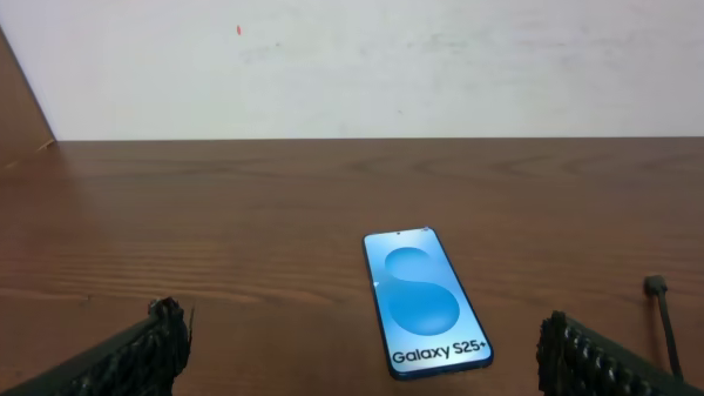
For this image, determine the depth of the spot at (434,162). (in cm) 53.3
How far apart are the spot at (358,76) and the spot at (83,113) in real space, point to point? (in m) 0.452
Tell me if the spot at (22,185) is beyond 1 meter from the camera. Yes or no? No
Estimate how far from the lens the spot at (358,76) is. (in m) 0.560
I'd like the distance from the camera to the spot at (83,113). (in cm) 62.7
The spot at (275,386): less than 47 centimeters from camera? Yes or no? Yes
